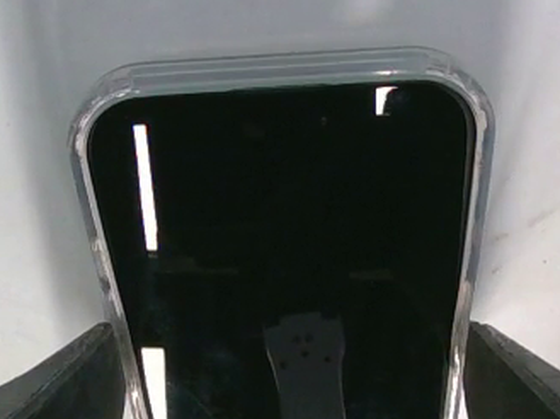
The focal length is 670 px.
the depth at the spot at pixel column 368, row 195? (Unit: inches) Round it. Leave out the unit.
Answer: 5
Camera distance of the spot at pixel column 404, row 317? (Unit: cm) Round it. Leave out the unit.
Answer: 14
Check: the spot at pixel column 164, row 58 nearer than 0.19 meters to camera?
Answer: Yes.
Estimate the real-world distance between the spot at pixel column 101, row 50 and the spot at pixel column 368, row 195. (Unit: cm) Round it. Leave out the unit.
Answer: 6
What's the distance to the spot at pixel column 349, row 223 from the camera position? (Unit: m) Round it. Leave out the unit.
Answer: 0.13
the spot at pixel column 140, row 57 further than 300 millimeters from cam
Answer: No.
